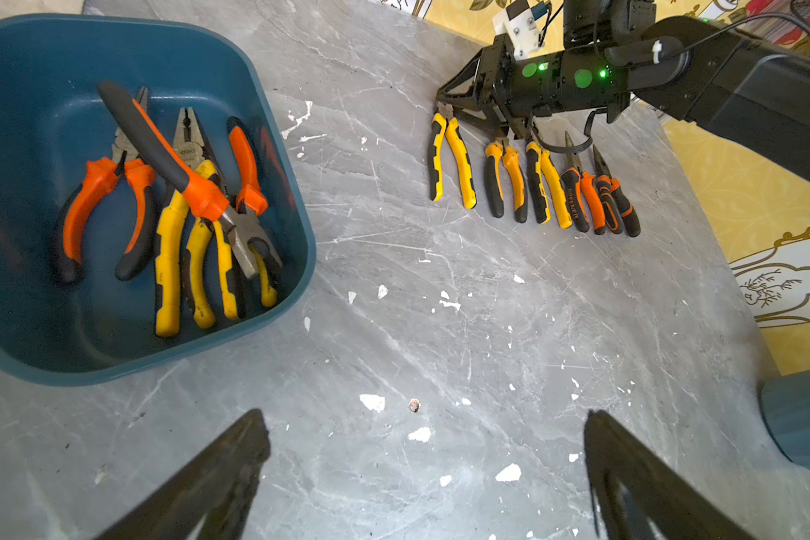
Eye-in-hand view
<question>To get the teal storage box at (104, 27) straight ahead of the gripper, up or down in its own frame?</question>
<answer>up</answer>
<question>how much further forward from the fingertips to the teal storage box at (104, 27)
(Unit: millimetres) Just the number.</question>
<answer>221</answer>
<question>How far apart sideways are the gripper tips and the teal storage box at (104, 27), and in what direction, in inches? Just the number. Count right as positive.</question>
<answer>-9</answer>
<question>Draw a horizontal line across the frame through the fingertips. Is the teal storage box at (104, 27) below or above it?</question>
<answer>above</answer>
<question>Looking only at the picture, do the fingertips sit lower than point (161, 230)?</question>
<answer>yes</answer>
